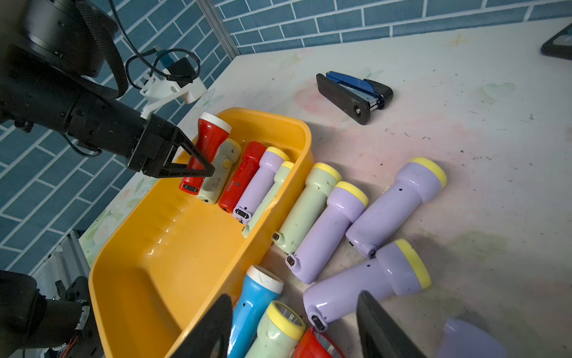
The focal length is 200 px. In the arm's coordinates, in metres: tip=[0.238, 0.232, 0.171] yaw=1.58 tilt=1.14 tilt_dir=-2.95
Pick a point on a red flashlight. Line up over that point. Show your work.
Red flashlight: at (255, 149)
Going straight down, the gripper lands at: (346, 326)
Gap right in the picture ≈ -0.108 m
Gap up in the picture ≈ 0.238 m
Picture right, in the arm's axes = (cos(yaw), sin(yaw)) = (cos(1.58), sin(1.58)) = (-0.009, 1.000)
Picture up, in the arm's axes = (-sin(yaw), cos(yaw)) = (-1.000, -0.009)
Move = gap right × picture right + gap up × picture up = -0.108 × (-0.009, 1.000) + 0.238 × (-1.000, -0.009) = (-0.237, -0.110) m
New position = tip + move = (0.238, 0.232) + (-0.237, -0.110) = (0.001, 0.122) m
Length of the move = √((-0.237)² + (-0.110)²) = 0.261 m
Already lined up (within 0.02 m)? 0.261 ≥ 0.02, so no
